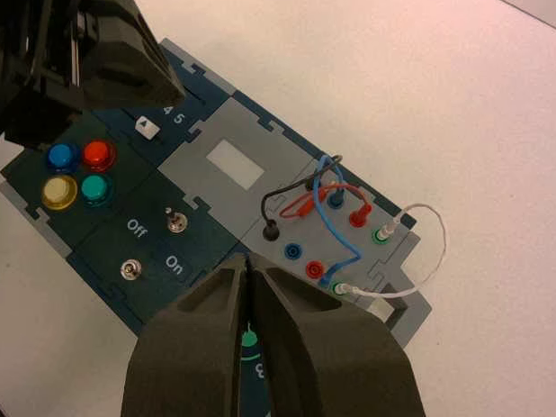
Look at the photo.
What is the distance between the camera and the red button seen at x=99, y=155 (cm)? Roughly 33.7 centimeters from the viewpoint.
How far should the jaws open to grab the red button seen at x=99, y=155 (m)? 0.028 meters wide.
